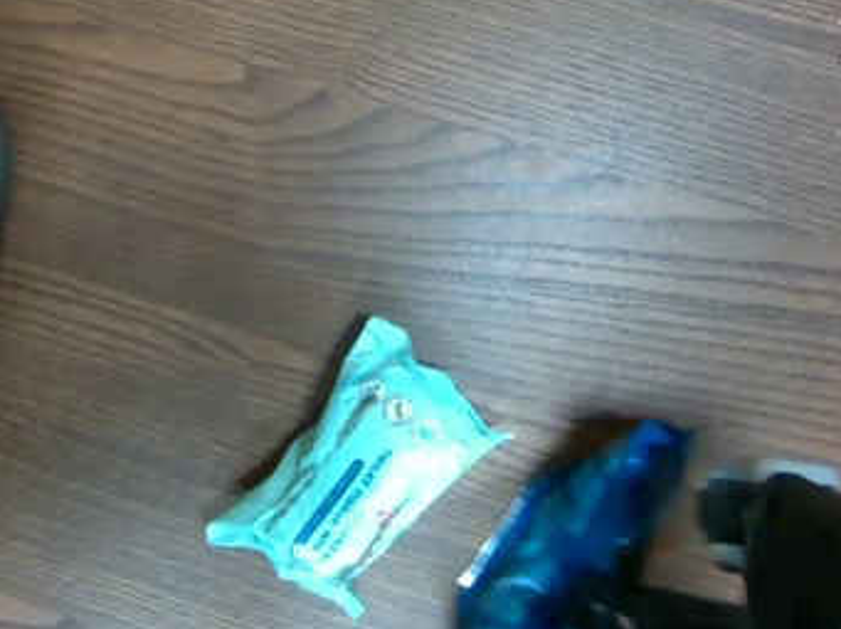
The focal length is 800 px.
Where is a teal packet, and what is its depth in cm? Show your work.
Pixel: (398, 437)
Opposite edges: (284, 578), (442, 373)
Apparent size = √((442 - 284)² + (578 - 373)²) = 259 px
Physical size ≈ 11.6 cm
Depth = focal length · physical size / apparent size = 800 · 11.6 / 259 = 35.8 cm
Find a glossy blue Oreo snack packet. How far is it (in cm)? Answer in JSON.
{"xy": [578, 524], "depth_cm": 35.2}
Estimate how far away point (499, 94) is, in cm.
38.7
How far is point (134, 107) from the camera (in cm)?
39.3
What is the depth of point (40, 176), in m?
0.395
